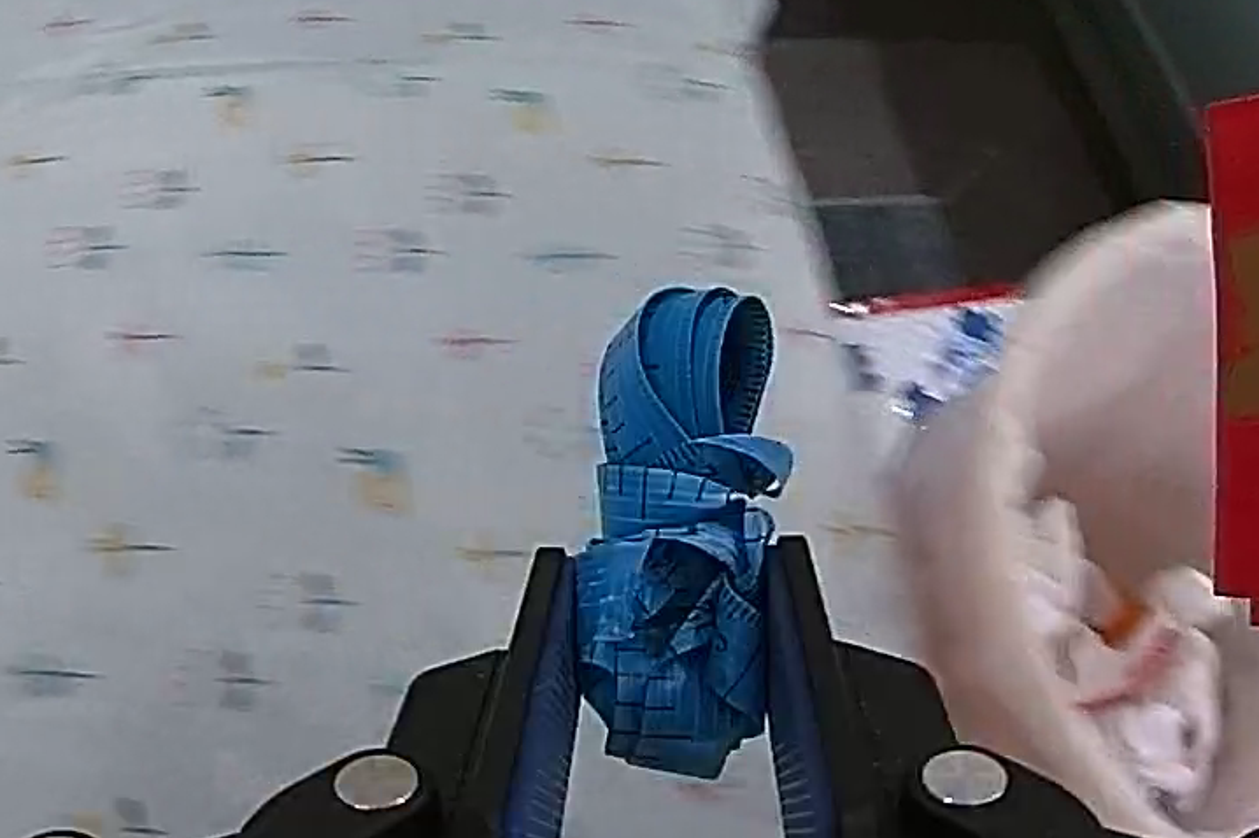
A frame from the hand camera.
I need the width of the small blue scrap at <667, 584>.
About 0.7 inches, judging by the image.
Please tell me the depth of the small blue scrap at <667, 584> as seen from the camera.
Maybe 4.2 inches.
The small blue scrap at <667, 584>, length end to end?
My estimate is 2.1 inches.
